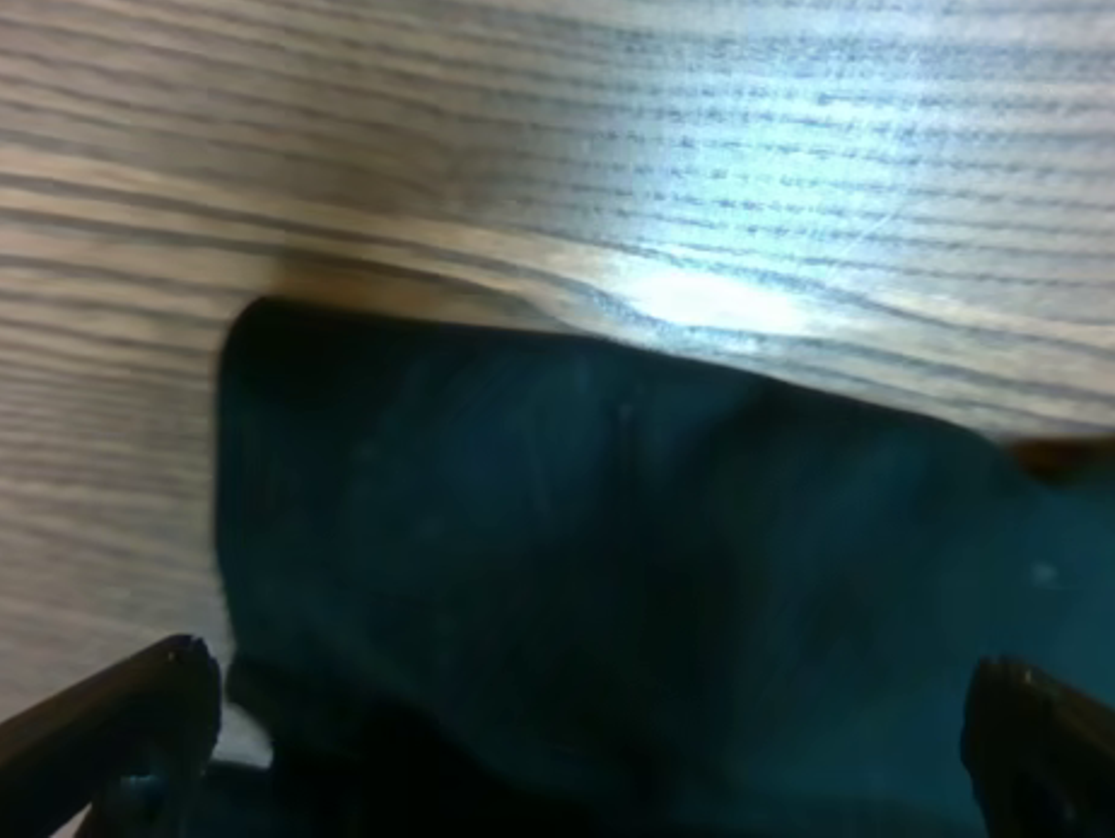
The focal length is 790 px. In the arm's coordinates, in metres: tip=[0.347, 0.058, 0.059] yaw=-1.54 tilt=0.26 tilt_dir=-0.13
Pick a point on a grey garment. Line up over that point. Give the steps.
Grey garment: pixel (672, 568)
Spot straight below the gripper: (576, 499)
Offset right in the picture ≈ 0.021 m
Offset up in the picture ≈ -0.016 m
Picture right, in the arm's axes = (cos(yaw), sin(yaw)) = (cos(-1.54), sin(-1.54)) = (0.031, -1.000)
Picture up, in the arm's axes = (-sin(yaw), cos(yaw)) = (1.000, 0.031)
Move = offset right * picture right + offset up * picture up = 0.021 * (0.031, -1.000) + (-0.016) * (1.000, 0.031) = (-0.015, -0.021) m
New position = tip + move = (0.347, 0.058) + (-0.015, -0.021) = (0.332, 0.037) m
Distance to move = sqrt((-0.015)^2 + (-0.021)^2) = 0.026 m
Lined up before moving (within 0.02 m)? 0.026 >= 0.02, so no
